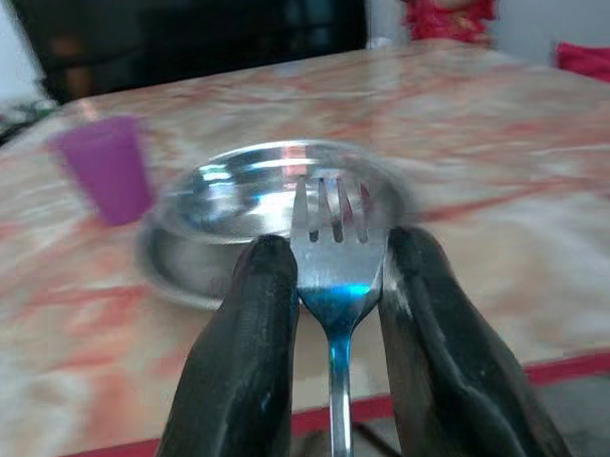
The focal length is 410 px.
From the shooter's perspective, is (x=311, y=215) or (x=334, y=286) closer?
(x=334, y=286)

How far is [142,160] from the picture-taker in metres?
0.363

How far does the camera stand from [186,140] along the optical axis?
1.856ft

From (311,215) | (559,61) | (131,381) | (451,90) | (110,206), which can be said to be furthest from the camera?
(559,61)

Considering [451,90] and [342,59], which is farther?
[342,59]

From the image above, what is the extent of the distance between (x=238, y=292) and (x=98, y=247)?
1.067 ft

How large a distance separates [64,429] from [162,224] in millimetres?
125

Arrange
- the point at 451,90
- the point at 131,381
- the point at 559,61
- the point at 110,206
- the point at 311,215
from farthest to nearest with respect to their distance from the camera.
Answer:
1. the point at 559,61
2. the point at 451,90
3. the point at 110,206
4. the point at 131,381
5. the point at 311,215

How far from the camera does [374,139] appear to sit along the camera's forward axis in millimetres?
478

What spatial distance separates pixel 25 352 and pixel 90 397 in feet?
0.234

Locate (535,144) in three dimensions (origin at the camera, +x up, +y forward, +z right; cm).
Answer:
(8.6, 41.0, 23.5)

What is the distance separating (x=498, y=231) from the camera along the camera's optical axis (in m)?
0.293

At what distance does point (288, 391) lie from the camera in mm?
63

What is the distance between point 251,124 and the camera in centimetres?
59.1

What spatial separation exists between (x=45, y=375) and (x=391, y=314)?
242mm

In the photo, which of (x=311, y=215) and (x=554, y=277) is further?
(x=554, y=277)

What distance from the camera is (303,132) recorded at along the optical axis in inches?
20.94

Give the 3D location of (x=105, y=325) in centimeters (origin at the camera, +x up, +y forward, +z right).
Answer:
(-6.4, 26.9, -13.2)

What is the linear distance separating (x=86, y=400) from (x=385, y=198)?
22.3 cm

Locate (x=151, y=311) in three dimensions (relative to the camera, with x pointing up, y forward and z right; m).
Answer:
(-0.056, 0.272, -0.102)

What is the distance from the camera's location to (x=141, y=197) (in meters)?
0.379

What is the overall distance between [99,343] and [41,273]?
119mm

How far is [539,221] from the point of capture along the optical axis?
0.975 feet
